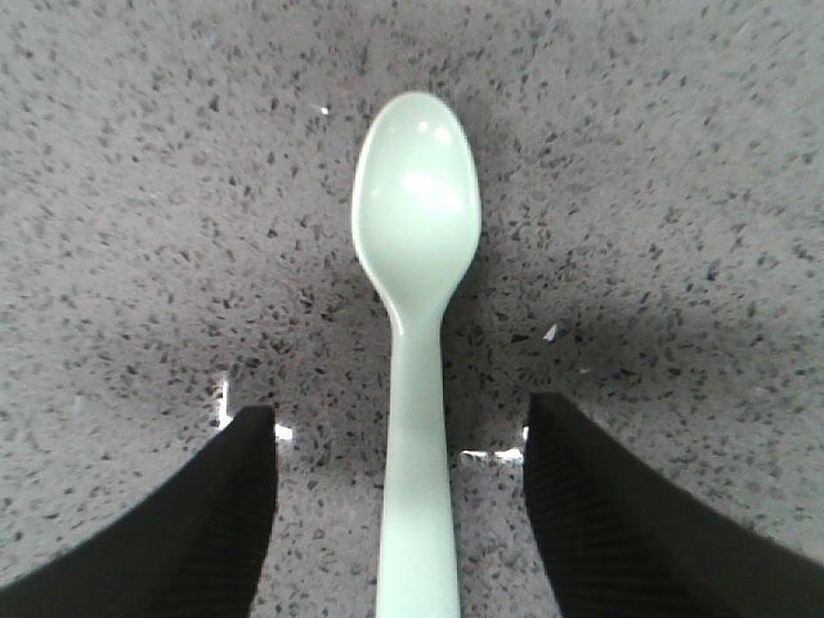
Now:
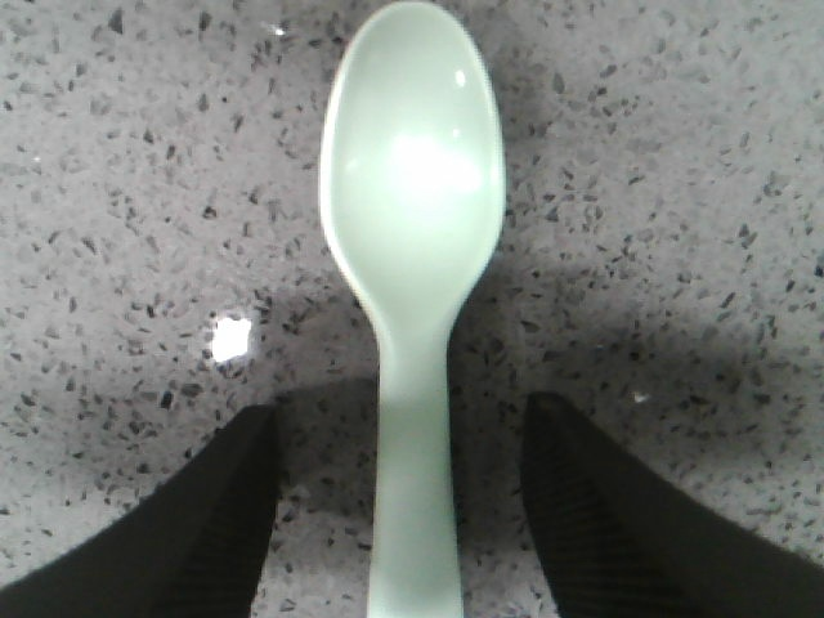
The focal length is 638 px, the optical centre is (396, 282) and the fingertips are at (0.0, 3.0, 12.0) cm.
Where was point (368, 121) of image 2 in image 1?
[386, 170]
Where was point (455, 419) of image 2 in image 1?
[447, 386]
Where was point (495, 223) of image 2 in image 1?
[473, 240]
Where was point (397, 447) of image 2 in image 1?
[403, 412]
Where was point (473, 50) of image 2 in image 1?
[456, 123]
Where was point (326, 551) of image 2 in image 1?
[349, 490]
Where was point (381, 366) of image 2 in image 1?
[393, 342]
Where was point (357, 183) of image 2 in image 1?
[377, 209]
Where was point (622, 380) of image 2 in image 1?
[570, 357]
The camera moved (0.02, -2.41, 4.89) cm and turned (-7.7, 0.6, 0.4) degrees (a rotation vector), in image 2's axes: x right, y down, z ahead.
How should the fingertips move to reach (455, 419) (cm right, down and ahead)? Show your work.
Same point in image 1: (447, 386)
Lens distortion: small
With the camera's turn undone = (447, 386) rotated by (7.7, -0.6, -0.4) degrees = (440, 299)
Parallax in y = 299 - 419 = -120 px
Pixels from centre = 299 - 282 = 17 px
Depth = (focal length * move down - pixels from centre * move ahead) / parallax = (638 * (-2.41) - 17 * 4.89) / (-120) = (-1537.58 - 83.13) / (-120) = -1620.71 / (-120) = 13.5 cm
Right of the camera = (x - centre x) * depth / focal length = (455 - 396) * 13.5 / 638 = 1.2 cm
Down from the camera = (y - centre y) * depth / focal length = (419 - 282) * 13.5 / 638 = 2.9 cm
From the fingertips = (right, down, depth) - fingertips = (1.2, 2.9, 13.5) - (0.0, 3.0, 12.0) = (1.2, -0.1, 1.5) cm
Between the fingers? maybe
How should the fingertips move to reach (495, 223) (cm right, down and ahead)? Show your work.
Same point in image 1: (473, 240)
Lens distortion: small
With the camera's turn undone = (473, 240) rotated by (7.7, -0.6, -0.4) degrees = (467, 152)
Parallax in y = 152 - 223 = -71 px
Pixels from centre = 152 - 282 = -130 px
Depth = (focal length * move down - pixels from centre * move ahead) / parallax = (638 * (-2.41) - (-130) * 4.89) / (-71) = (-1537.58 - (-635.7)) / (-71) = -901.88 / (-71) = 12.7 cm
Right of the camera = (x - centre x) * depth / focal length = (495 - 396) * 12.7 / 638 = 2.0 cm
Down from the camera = (y - centre y) * depth / focal length = (223 - 282) * 12.7 / 638 = -1.2 cm
From the fingertips = (right, down, depth) - fingertips = (2.0, -1.2, 12.7) - (0.0, 3.0, 12.0) = (2.0, -4.2, 0.7) cm
Between the fingers? no
